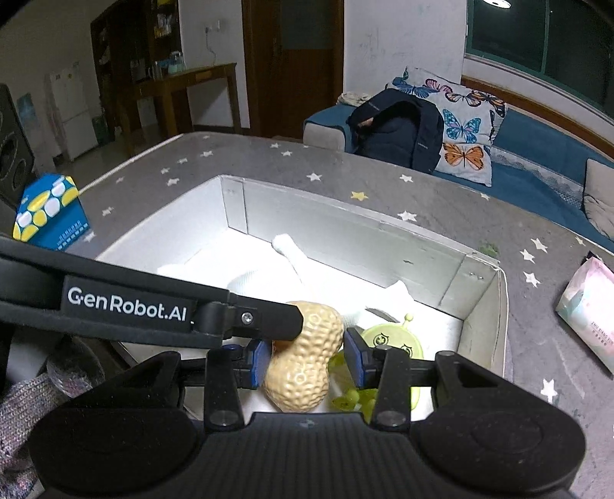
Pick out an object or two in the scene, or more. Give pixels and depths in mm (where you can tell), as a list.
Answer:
- peanut toy (304, 361): 132 mm
- box (485, 303): 184 mm
- green toy (391, 338)

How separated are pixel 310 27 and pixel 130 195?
2.06 m

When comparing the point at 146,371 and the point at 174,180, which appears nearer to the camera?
the point at 146,371

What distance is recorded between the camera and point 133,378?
68 millimetres

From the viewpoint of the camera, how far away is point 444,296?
21.8cm

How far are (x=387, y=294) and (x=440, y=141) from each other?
108.8cm

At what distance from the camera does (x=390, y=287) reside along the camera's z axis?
0.22 metres

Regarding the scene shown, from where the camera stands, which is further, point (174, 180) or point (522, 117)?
point (522, 117)

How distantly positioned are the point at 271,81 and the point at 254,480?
256.0cm

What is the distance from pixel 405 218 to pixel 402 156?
2.861 ft

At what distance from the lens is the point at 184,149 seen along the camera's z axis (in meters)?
0.55

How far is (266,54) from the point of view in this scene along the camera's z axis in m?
1.83

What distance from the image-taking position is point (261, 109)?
212.4cm

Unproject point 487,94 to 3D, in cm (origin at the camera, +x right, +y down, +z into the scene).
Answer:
(96.1, -91.4, 107.8)

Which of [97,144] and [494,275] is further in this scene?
[97,144]

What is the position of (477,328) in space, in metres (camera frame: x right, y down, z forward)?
(0.126, 0.045, 0.180)

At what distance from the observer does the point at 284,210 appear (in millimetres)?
259

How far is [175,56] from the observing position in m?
1.84
